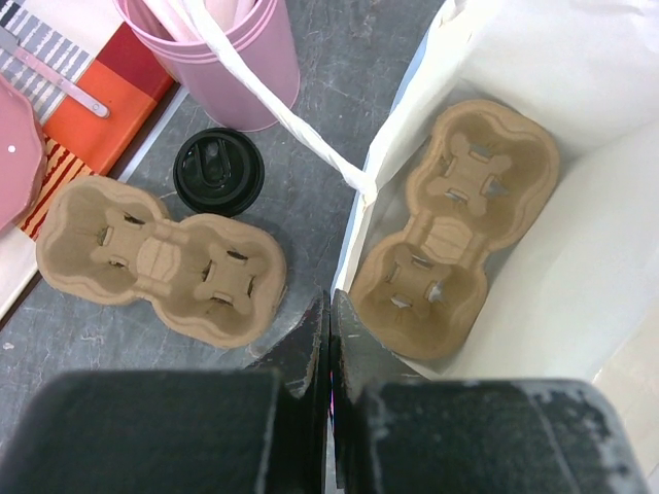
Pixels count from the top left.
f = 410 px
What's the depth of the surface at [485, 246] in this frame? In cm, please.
Depth: 32.3 centimeters.
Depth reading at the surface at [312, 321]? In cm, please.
Its depth is about 11.2 centimeters.
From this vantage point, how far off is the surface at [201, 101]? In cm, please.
Its depth is about 35.1 centimeters.
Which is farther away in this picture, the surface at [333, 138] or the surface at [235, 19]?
The surface at [333, 138], by depth.
